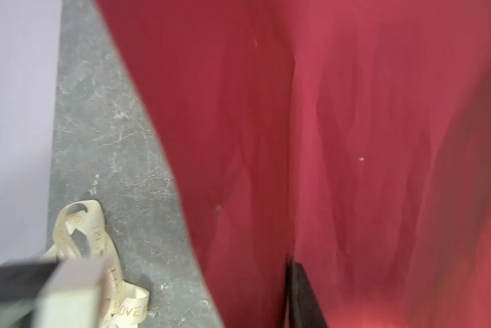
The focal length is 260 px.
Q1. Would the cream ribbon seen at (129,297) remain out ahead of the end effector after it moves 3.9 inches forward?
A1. Yes.

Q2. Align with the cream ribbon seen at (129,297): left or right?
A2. Left.

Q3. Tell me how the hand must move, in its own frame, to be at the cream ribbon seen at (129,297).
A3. Left by 7.2 inches, down by 9.2 inches and forward by 5.5 inches.

